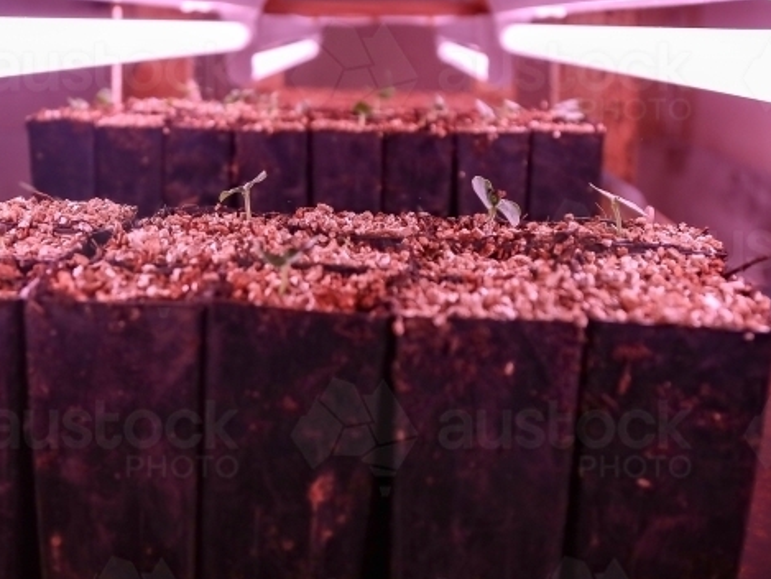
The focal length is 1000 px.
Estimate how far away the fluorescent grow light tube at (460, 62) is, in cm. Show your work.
Endpoints: (436, 48), (489, 70)
Actual size ≈ 7.5 cm
Size in the image = √((489 − 436)² + (70 − 48)²) = 57 px
Depth = focal length × actual size / size in the image = 1000 × 7.5 / 57 = 131.6 cm
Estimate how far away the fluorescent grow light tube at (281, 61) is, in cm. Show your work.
Endpoints: (251, 69), (320, 47)
Actual size ≈ 9.4 cm
Size in the image = √((320 − 251)² + (69 − 47)²) = 72 px
Depth = focal length × actual size / size in the image = 1000 × 9.4 / 72 = 130.6 cm
